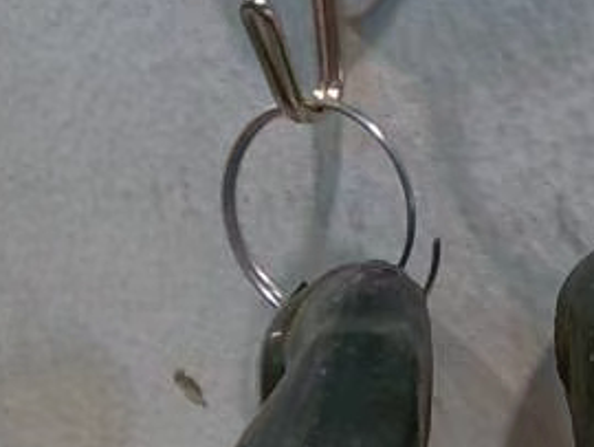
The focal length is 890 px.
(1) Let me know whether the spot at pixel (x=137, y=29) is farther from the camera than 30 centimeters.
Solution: nope
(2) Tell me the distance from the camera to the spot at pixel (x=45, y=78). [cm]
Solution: Roughly 18.0 centimeters.
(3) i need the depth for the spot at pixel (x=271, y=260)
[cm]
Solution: About 14.9 centimeters.
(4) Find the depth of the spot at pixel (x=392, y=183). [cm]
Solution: Its depth is about 12.6 centimeters.
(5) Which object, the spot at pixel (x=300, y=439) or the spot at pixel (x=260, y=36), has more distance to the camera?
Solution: The spot at pixel (x=260, y=36), I'd say.
